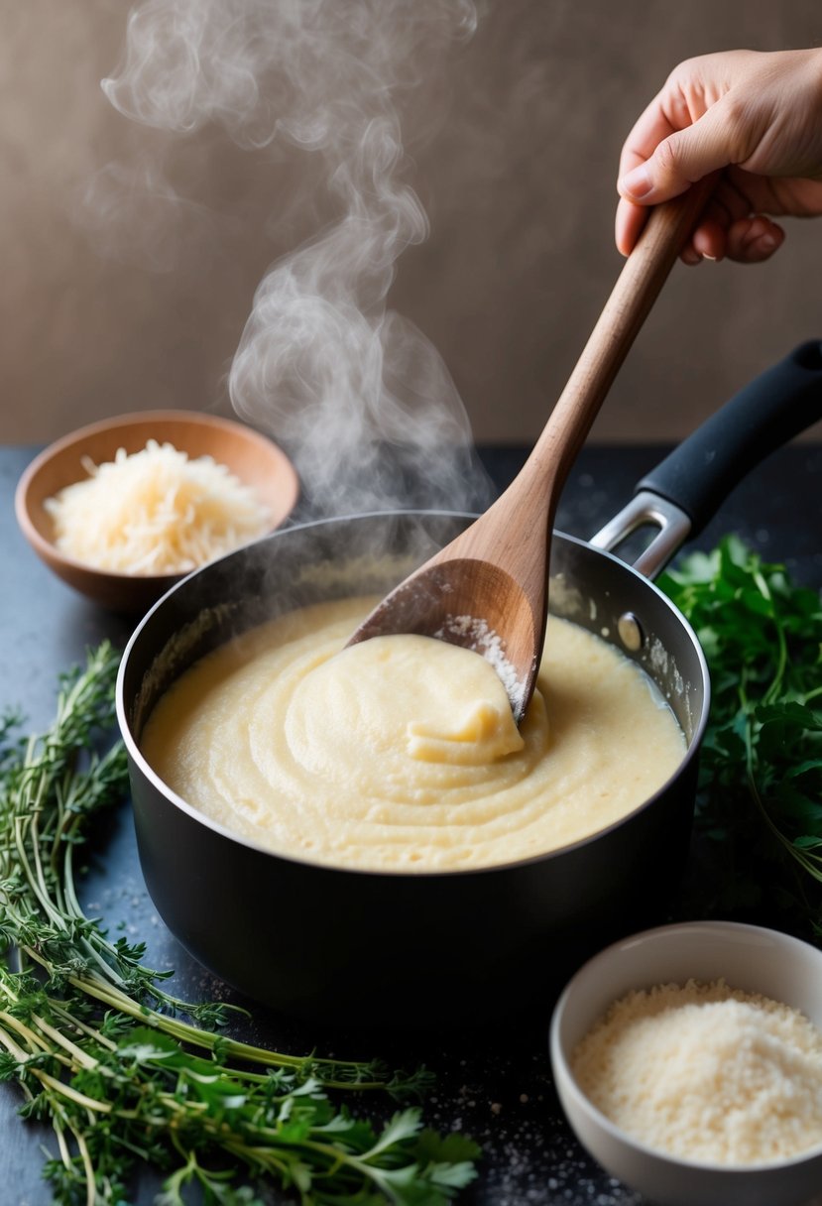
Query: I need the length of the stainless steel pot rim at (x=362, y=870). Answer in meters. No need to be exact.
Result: 0.19
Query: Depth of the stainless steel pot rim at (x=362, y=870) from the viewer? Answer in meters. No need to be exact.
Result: 0.56
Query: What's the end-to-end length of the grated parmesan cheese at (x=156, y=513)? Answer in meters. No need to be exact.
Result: 0.09
